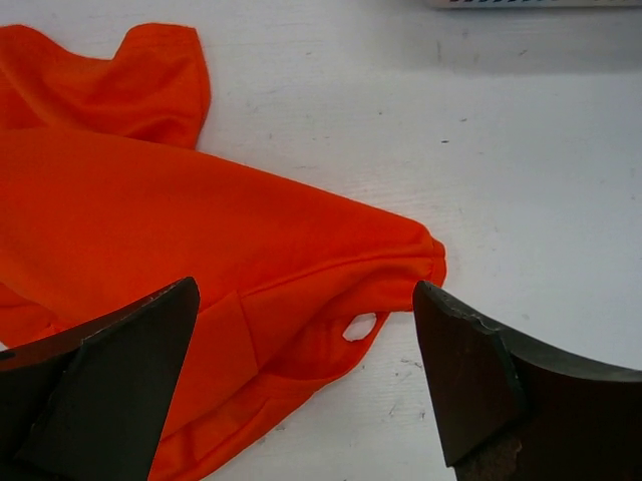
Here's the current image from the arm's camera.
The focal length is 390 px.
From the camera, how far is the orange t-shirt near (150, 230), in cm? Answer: 25.1 cm.
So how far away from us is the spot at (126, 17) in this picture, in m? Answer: Depth: 0.286 m.
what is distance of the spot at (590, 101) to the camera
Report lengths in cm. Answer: 29.1 cm.
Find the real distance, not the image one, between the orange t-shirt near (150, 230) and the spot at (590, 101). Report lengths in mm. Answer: It comes to 329 mm.
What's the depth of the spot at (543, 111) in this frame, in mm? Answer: Approximately 290 mm.
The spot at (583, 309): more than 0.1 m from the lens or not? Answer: Yes
